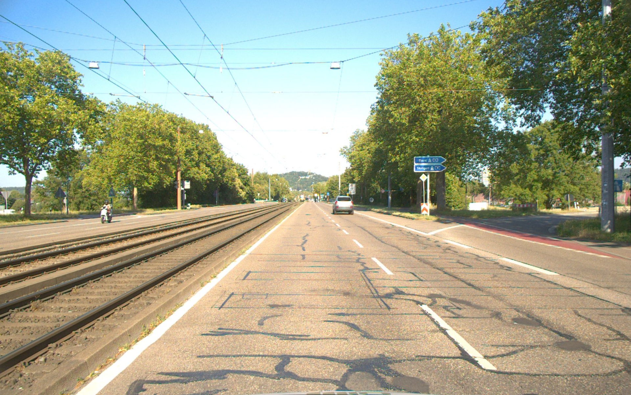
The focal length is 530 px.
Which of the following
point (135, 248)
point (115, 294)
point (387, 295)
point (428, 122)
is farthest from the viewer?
point (428, 122)

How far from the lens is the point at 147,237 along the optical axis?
76.5ft

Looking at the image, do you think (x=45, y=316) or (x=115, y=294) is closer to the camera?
(x=45, y=316)

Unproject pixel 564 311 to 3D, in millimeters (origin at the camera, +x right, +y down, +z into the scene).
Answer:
(3397, 1547, 7382)

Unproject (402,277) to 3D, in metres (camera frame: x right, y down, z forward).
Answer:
(1.58, 1.54, 10.31)

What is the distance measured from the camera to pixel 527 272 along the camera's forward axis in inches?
443

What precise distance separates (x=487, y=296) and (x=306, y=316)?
10.4 ft

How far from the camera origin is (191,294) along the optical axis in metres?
8.23

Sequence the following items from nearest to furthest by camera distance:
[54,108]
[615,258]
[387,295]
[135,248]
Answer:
[387,295] < [615,258] < [135,248] < [54,108]

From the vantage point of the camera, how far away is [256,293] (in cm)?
856

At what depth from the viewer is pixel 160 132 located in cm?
7067

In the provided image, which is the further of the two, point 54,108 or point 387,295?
point 54,108

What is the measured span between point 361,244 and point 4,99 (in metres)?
28.0

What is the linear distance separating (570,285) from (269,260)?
22.0ft

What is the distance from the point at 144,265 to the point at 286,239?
6.78 metres

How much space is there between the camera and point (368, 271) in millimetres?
11256

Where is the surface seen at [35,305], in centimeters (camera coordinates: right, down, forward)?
(-444, 164, 825)

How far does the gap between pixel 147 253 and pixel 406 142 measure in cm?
4492

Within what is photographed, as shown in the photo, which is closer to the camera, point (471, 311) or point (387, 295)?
point (471, 311)

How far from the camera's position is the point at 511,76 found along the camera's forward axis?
103 feet

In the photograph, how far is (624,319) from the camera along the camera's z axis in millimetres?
6915

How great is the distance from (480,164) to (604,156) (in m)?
31.4

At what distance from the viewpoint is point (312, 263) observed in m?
12.4
